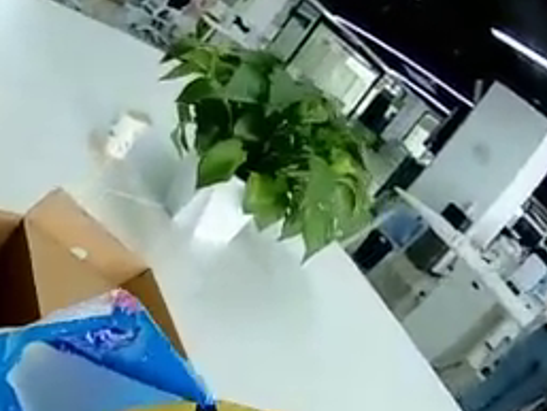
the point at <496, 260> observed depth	16 ft
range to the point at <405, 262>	13 ft
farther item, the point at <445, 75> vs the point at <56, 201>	the point at <445, 75>
